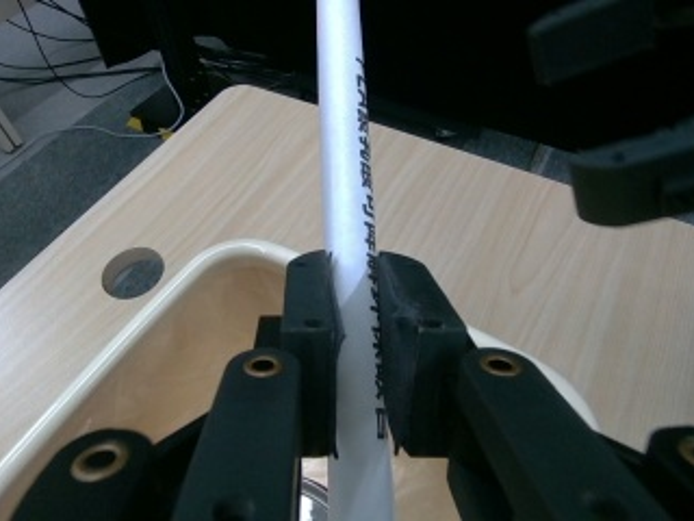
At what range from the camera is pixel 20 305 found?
0.347 m

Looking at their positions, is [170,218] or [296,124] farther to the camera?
[296,124]

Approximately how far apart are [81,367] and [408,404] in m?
0.313

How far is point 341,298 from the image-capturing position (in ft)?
0.303

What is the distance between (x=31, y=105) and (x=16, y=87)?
0.489ft

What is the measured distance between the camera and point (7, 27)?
1.933 metres

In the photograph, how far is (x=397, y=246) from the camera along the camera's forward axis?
380 mm

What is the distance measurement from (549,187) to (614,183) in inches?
12.47

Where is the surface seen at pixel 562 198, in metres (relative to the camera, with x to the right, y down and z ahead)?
(0.181, -0.052, 0.408)

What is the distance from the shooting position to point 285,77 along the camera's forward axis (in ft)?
5.070

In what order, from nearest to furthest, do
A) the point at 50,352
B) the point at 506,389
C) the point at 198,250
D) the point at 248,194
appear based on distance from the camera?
the point at 506,389 < the point at 50,352 < the point at 198,250 < the point at 248,194

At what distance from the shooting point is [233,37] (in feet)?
4.837

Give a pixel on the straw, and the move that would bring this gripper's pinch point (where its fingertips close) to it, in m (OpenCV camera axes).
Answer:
(341,131), offset (-0.003, -0.035, -0.015)

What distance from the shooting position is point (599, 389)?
312mm

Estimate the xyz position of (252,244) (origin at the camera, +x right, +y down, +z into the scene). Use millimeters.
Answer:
(-39, -7, 191)

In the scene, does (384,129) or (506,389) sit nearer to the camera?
(506,389)

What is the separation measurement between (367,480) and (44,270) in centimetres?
38.1

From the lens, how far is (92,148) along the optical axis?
4.830ft
